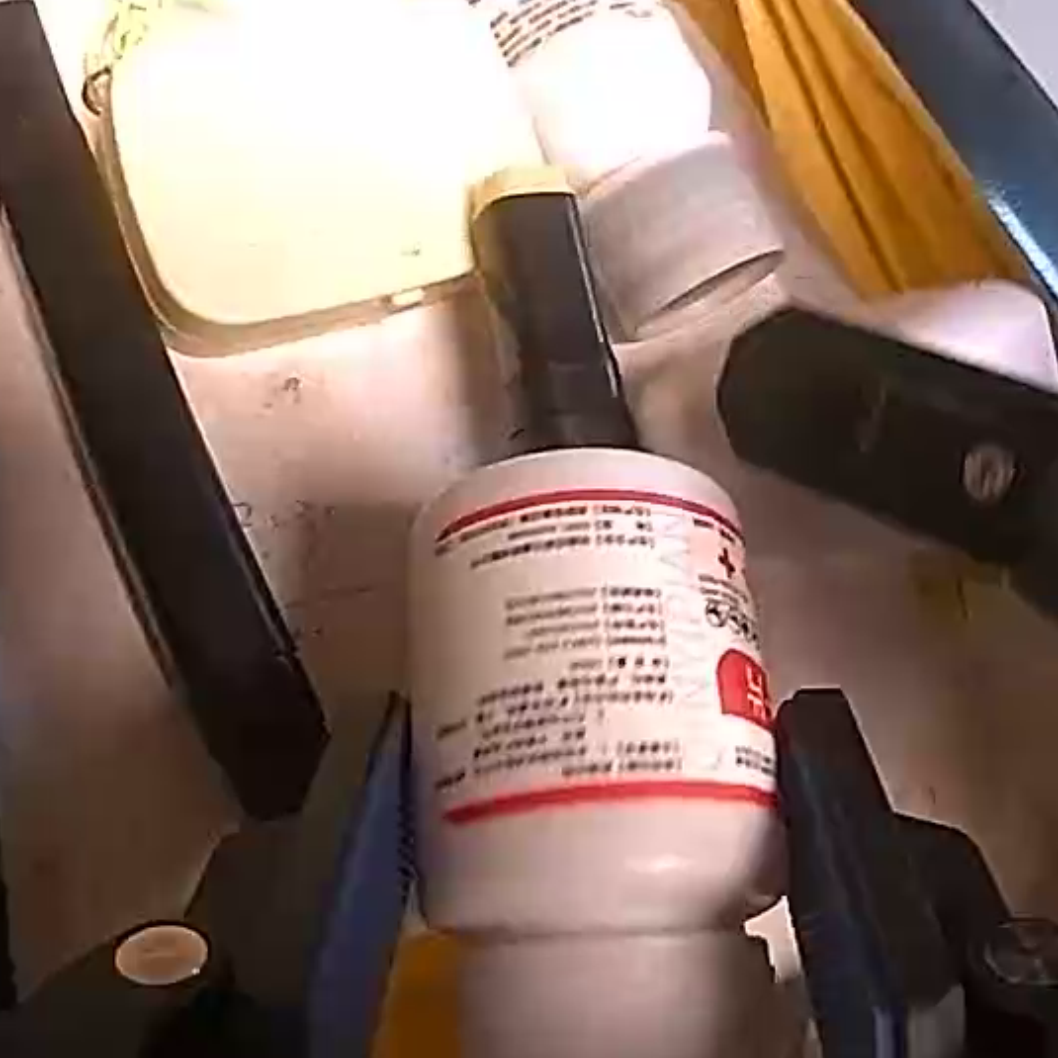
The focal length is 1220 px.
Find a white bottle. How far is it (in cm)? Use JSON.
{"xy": [590, 693], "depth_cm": 10.0}
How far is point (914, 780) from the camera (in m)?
0.18
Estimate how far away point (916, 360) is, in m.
0.12
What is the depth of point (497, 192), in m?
0.17
